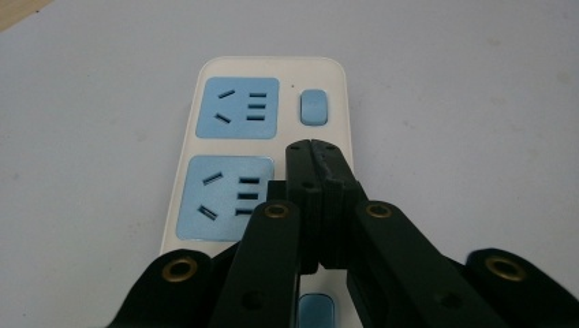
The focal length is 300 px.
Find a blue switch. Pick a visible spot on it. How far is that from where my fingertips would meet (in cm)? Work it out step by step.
Where the fingertips would meet: pixel (316, 169), depth ≈ 11.2 cm
Blue switch: pixel (313, 107), depth ≈ 13.1 cm
Forward = object depth − fingertip depth = 13.1 − 11.2 = 1.9 cm
Right of the fingertips ≈ 0.1 cm
Down from the fingertips ≈ -2.7 cm
Straight-line distance = √(forward² + right² + down²) = √(1.9² + 0.1² + (-2.7)²) = 3.3 cm
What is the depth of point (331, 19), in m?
0.20
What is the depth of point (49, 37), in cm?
19.6
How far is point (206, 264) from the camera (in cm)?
6.1
